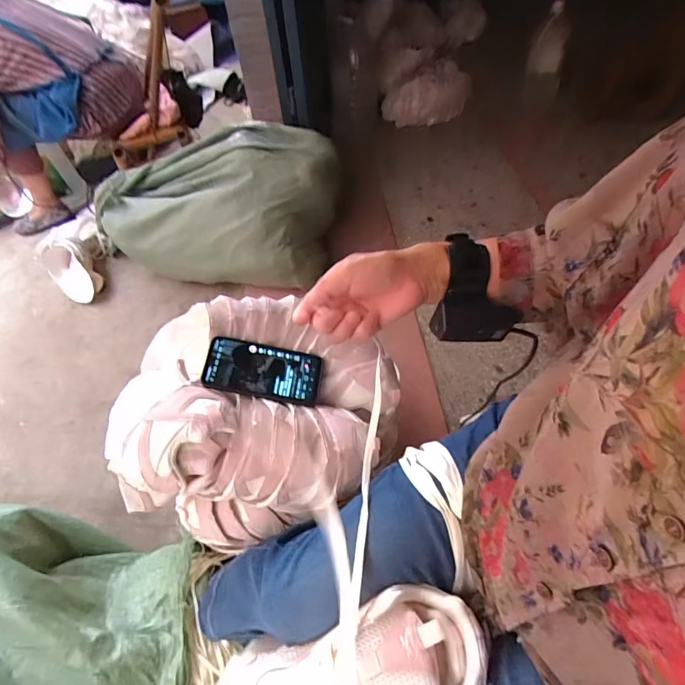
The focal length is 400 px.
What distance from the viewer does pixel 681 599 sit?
0.188 metres

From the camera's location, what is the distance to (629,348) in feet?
0.675

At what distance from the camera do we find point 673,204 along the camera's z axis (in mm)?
247

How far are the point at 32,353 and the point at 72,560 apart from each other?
2.643ft

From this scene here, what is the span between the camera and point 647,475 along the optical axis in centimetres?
20.3

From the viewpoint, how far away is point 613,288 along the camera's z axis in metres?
0.296

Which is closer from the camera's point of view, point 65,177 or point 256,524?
point 256,524

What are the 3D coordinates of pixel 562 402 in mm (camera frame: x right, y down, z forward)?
(141, 38, 253)

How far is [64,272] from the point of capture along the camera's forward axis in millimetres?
1401

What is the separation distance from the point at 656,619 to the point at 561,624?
104 mm

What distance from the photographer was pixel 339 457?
1.692ft

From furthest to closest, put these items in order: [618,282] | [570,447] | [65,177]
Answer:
1. [65,177]
2. [618,282]
3. [570,447]

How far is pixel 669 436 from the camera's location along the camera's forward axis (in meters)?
0.187

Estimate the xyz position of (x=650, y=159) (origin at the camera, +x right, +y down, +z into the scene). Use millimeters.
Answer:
(221, -131, 284)

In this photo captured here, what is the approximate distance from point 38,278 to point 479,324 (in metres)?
1.659

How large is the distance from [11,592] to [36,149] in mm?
1494

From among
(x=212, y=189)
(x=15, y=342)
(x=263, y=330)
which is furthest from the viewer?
(x=15, y=342)

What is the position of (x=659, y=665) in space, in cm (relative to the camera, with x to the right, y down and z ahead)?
(16.9, 17.2, 21.1)

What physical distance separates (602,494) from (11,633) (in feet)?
2.650

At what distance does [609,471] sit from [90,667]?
0.748m

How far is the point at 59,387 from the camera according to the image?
116.3 centimetres

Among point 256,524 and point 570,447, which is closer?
point 570,447

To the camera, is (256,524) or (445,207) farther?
(445,207)
